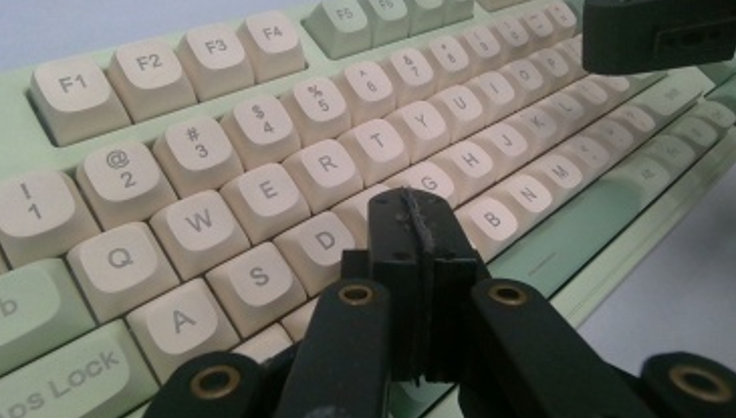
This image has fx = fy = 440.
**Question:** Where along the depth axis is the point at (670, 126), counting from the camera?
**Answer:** It's roughly 7.4 in from the lens.

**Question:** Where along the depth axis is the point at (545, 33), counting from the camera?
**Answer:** It's roughly 7.3 in from the lens.

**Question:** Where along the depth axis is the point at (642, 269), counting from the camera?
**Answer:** It's roughly 7.0 in from the lens.

